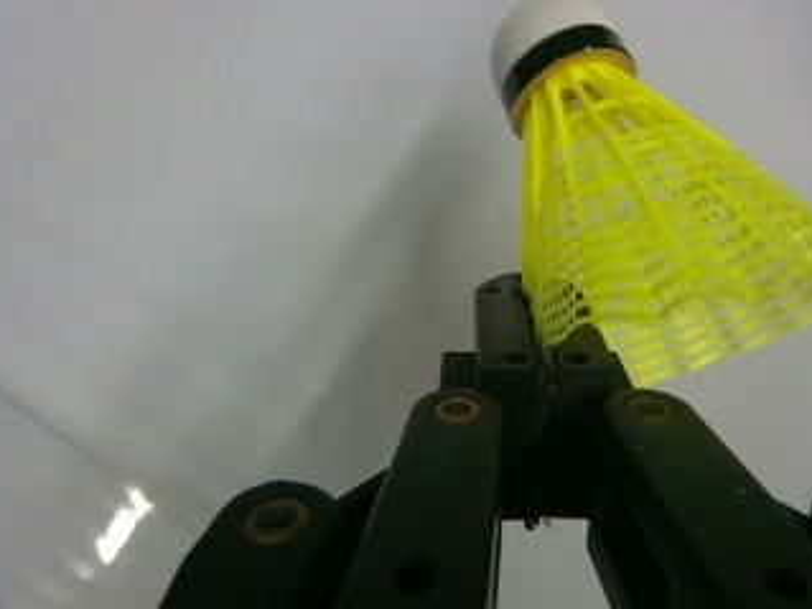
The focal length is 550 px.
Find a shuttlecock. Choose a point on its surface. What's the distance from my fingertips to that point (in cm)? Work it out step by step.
Where the fingertips would meet: at (518, 340), depth ~ 11.4 cm
Shuttlecock: at (678, 253), depth ~ 9.2 cm
Ahead = object depth - fingertip depth = 9.2 - 11.4 = -2.2 cm
Right of the fingertips ~ 2.5 cm
Down from the fingertips ~ -1.6 cm
Straight-line distance = sqrt(ahead**2 + right**2 + down**2) = sqrt((-2.2)**2 + 2.5**2 + (-1.6)**2) = 3.7 cm
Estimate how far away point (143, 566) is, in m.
0.177
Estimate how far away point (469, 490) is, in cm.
6.0
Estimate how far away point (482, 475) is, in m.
0.062
